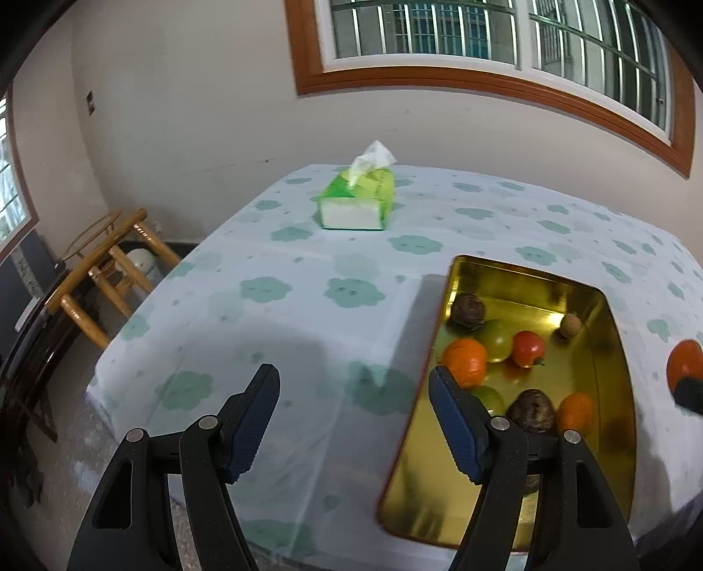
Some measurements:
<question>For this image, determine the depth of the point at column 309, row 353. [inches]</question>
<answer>~9.4 in.</answer>
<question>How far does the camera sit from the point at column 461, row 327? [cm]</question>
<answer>~23.9 cm.</answer>
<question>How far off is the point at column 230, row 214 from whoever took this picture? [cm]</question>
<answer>~118.2 cm.</answer>
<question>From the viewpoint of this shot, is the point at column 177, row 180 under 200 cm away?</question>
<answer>Yep.</answer>
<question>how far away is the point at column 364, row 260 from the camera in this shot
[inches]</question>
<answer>~13.0 in.</answer>
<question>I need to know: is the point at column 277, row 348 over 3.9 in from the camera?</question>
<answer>Yep.</answer>
